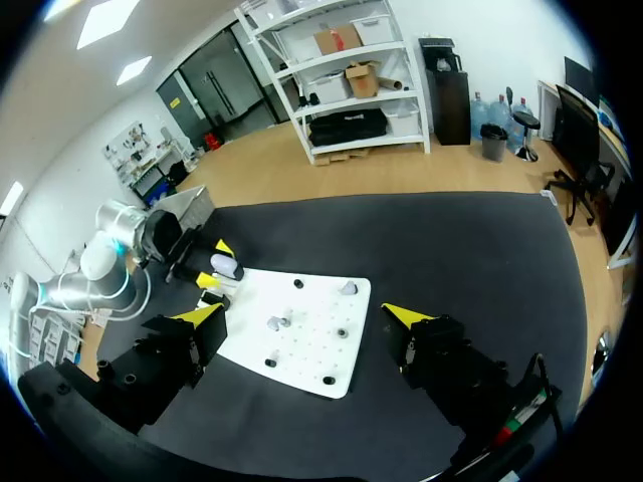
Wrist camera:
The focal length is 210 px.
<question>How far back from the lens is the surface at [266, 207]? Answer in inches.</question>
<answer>19.3in</answer>
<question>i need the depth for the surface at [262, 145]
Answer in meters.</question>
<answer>3.089m</answer>
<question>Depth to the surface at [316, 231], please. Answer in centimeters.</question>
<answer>37.6cm</answer>
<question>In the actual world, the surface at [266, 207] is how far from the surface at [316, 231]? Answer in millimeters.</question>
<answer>171mm</answer>
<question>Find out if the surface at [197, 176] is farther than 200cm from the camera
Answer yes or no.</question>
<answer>yes</answer>
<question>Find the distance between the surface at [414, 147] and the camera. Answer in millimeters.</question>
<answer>1697mm</answer>
